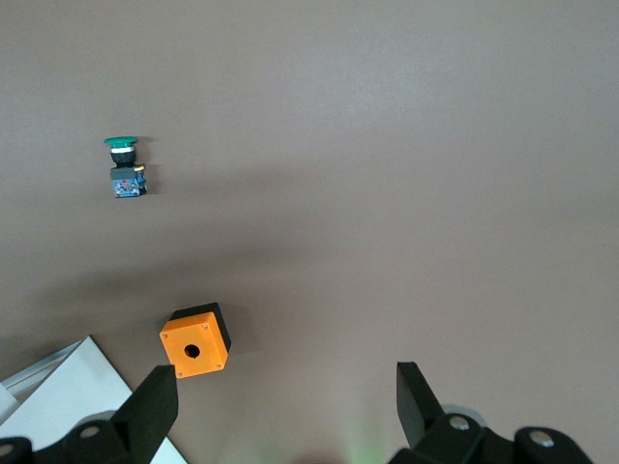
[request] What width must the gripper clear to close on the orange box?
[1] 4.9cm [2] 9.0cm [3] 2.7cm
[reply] 2
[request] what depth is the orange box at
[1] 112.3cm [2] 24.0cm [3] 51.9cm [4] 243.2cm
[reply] 3
